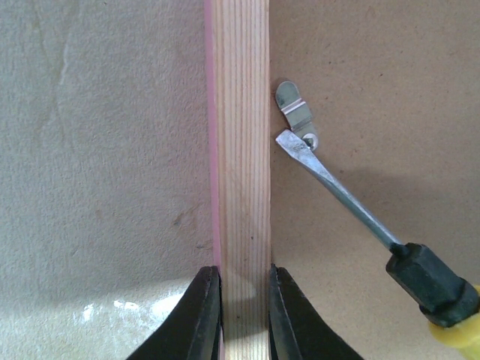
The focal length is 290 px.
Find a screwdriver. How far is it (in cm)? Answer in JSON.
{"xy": [447, 299], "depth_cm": 7.2}
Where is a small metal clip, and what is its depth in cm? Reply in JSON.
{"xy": [297, 112], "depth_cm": 9.0}
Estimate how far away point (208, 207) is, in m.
0.100
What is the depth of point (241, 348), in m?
0.079
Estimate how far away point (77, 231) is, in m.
0.093
